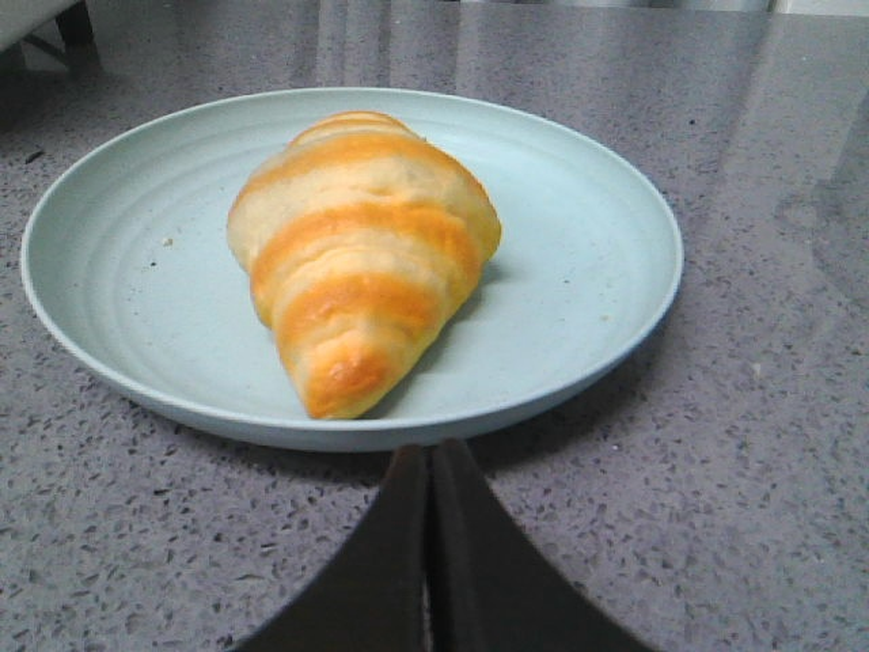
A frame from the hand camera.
Prompt: Can I get the width of the bread at column 360, row 251?
Options: 0.213 meters | 0.151 meters | 0.106 meters | 0.075 meters
Response: 0.075 meters

Prompt: How far do you reckon the bread at column 360, row 251 is from the whole plate at column 584, row 246?
Options: 0.100 meters | 0.030 meters | 0.181 meters | 0.055 meters
Response: 0.100 meters

Prompt: Depth estimate for the whole plate at column 584, row 246, please.
Options: 1.099 meters | 0.243 meters | 0.517 meters
Response: 0.243 meters

